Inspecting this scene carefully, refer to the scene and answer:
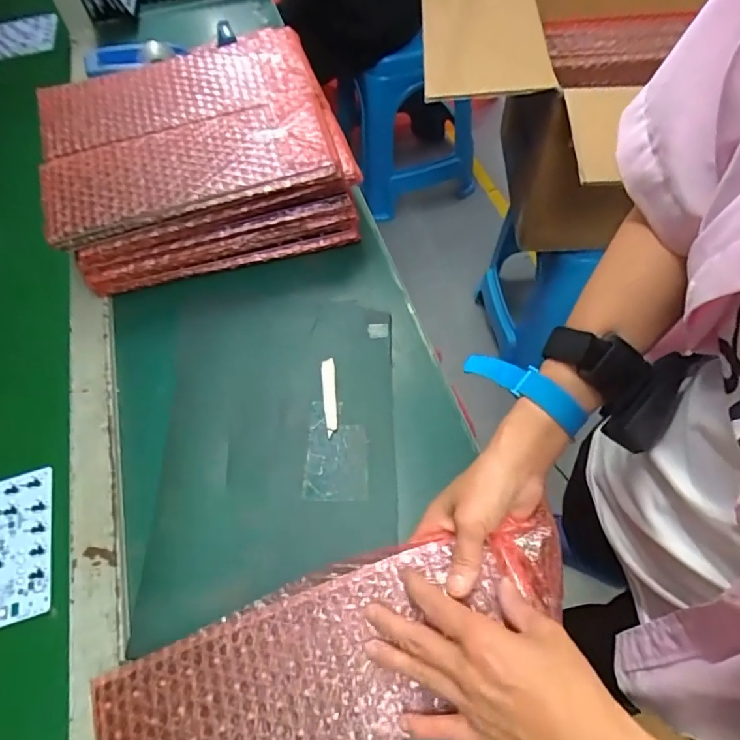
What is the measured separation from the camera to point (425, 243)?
6.091ft

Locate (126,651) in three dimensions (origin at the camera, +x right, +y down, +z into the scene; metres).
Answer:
(-0.178, 0.206, 0.377)

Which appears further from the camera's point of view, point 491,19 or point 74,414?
point 491,19

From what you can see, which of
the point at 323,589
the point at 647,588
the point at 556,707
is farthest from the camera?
the point at 647,588

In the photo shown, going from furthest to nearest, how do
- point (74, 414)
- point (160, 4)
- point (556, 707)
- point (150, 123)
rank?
1. point (160, 4)
2. point (150, 123)
3. point (74, 414)
4. point (556, 707)

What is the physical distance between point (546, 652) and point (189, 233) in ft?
1.54

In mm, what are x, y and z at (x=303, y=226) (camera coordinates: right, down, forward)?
(-72, -154, 553)

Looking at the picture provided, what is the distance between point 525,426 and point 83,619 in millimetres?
353

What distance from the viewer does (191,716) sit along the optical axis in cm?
33.0

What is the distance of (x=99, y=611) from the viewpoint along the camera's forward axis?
0.39 m

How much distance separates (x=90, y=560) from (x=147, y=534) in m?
0.04

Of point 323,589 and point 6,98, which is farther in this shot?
point 6,98

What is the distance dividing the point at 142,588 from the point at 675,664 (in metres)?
0.40

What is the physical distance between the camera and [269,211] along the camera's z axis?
1.731 ft

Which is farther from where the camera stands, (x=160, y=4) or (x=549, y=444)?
(x=160, y=4)

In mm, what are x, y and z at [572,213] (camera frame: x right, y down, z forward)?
(327, -252, 833)

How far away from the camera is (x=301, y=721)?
321 millimetres

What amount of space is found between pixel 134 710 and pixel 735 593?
373 millimetres

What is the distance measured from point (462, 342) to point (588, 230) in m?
0.82

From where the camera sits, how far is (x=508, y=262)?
1466 mm

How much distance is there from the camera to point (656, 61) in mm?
855

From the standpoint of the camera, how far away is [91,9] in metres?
0.86

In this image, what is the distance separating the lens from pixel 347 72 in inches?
51.58
